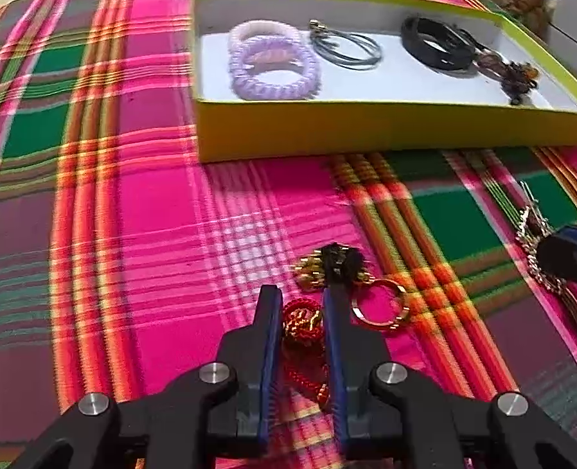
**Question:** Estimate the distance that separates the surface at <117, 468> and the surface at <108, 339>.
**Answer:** approx 0.072 m

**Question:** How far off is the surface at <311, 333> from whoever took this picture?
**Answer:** Roughly 0.120 m.

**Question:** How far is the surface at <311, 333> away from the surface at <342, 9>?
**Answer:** 0.251 m

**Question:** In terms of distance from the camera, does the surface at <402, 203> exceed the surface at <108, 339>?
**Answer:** Yes

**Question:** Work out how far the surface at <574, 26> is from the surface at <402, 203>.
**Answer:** It's about 0.908 m.

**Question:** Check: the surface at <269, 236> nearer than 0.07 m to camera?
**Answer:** No

